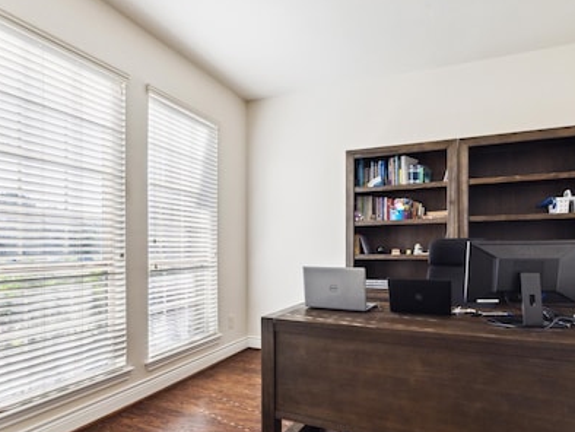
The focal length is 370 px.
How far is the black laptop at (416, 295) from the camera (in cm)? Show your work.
Opposite edges: (388, 296), (451, 298)
Physical size ≈ 31.7 cm
Apparent size = √((451 - 388)² + (298 - 296)²) = 63 px
Depth = focal length · physical size / apparent size = 370 · 31.7 / 63 = 186.2 cm
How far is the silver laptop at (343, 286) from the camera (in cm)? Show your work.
Opposite edges: (304, 303), (375, 305)
Physical size ≈ 37.7 cm
Apparent size = √((375 - 304)² + (305 - 303)²) = 71 px
Depth = focal length · physical size / apparent size = 370 · 37.7 / 71 = 196.5 cm
